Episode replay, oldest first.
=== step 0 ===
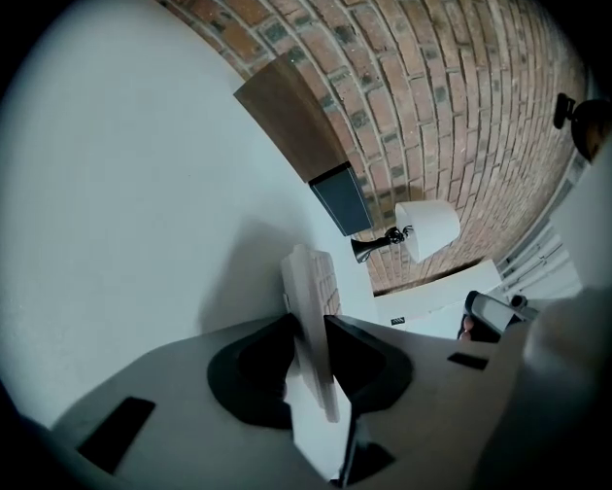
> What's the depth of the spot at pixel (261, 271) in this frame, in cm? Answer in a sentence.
It's roughly 13.4 centimetres from the lens.
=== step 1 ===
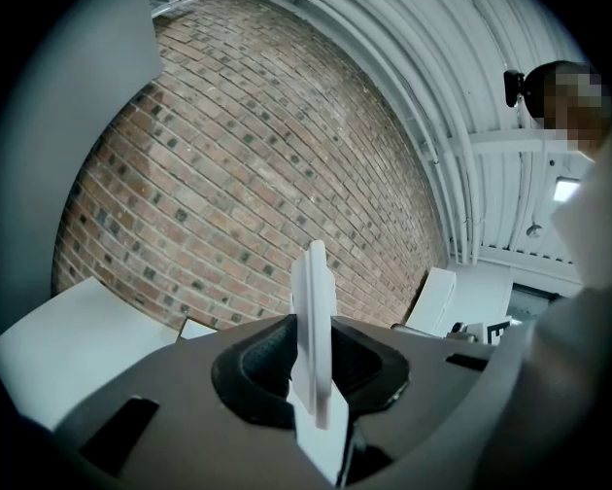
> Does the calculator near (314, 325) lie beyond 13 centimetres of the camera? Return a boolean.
False
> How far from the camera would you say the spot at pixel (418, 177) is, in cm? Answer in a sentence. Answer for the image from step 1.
It's about 103.6 centimetres away.
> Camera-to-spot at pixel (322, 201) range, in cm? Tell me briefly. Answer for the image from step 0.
Looks like 33.1 centimetres.
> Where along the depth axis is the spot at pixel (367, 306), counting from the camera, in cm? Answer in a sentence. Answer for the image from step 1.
It's 91.0 centimetres away.
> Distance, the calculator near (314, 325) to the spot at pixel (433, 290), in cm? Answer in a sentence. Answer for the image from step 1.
They're about 173.9 centimetres apart.
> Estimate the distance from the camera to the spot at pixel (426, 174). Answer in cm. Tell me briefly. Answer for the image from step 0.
About 37.1 centimetres.
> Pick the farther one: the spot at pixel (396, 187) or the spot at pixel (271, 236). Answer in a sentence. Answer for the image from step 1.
I'd go with the spot at pixel (396, 187).
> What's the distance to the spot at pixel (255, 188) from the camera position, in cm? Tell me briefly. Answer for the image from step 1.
Estimated at 49.3 centimetres.
